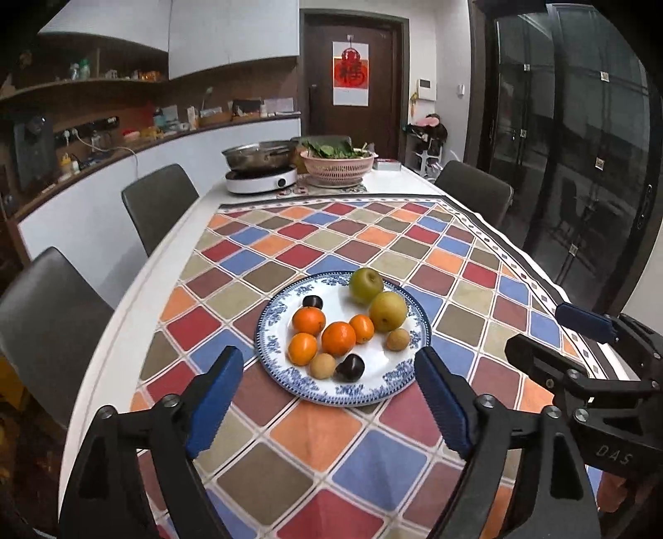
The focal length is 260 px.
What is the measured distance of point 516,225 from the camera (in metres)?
1.343

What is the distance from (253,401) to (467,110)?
2.159 m

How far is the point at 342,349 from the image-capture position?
10.54 inches

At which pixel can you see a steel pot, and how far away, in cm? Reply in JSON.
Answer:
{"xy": [259, 156], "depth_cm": 67.7}

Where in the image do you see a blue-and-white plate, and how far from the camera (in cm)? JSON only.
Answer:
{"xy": [381, 369], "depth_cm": 26.8}

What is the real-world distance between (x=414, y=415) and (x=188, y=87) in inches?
96.76

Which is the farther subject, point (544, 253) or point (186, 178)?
point (544, 253)

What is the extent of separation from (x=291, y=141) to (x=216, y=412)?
2.951 ft

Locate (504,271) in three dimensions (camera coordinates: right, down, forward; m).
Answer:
(0.354, -0.021, 0.425)

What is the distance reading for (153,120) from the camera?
4.836 feet

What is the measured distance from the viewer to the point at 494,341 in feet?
0.959

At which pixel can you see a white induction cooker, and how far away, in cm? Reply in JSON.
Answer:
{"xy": [262, 180], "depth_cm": 70.6}

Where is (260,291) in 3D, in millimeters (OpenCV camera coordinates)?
(-105, 15, 383)

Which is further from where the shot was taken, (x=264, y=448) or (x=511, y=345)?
(x=264, y=448)

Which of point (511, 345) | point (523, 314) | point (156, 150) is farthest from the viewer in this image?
point (156, 150)

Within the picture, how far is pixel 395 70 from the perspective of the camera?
66.77 inches

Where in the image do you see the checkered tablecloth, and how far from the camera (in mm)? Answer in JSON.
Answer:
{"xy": [373, 249], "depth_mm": 478}

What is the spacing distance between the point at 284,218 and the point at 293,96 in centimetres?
174.0

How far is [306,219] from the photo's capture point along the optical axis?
593 millimetres

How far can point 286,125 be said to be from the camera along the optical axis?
5.274ft

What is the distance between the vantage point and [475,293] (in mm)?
373
